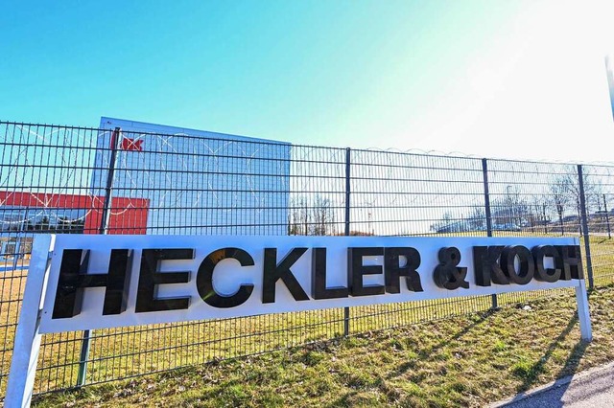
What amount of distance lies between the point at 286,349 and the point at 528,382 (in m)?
2.66

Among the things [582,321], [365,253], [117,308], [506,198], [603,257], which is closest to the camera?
[117,308]

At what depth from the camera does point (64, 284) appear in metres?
2.54

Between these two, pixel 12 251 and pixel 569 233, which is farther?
pixel 569 233

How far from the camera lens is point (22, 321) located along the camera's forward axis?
2.35 meters

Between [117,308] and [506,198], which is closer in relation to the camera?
[117,308]

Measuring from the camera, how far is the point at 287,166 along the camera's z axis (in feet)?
13.8

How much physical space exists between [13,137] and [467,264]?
17.7 ft

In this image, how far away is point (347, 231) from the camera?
4.37m

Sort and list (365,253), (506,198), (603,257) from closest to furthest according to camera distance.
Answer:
(365,253) < (506,198) < (603,257)

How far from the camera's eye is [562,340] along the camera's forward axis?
166 inches

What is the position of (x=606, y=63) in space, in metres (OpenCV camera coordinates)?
(4.50, -2.11, 4.69)

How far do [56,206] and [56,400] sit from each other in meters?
1.85

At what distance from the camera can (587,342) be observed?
416cm

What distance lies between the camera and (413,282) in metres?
3.78

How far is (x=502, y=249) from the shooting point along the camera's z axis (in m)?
4.39

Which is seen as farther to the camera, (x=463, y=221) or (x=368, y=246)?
(x=463, y=221)

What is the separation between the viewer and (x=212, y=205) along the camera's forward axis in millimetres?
3738

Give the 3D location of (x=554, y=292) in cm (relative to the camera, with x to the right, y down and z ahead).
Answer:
(494, 178, 624)

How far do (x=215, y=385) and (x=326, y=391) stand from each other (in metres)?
1.14

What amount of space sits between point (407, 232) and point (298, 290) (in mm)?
2194

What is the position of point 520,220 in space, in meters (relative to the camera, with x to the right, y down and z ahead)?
(3.93, 0.31, 5.74)

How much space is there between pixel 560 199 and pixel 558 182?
13.9 inches
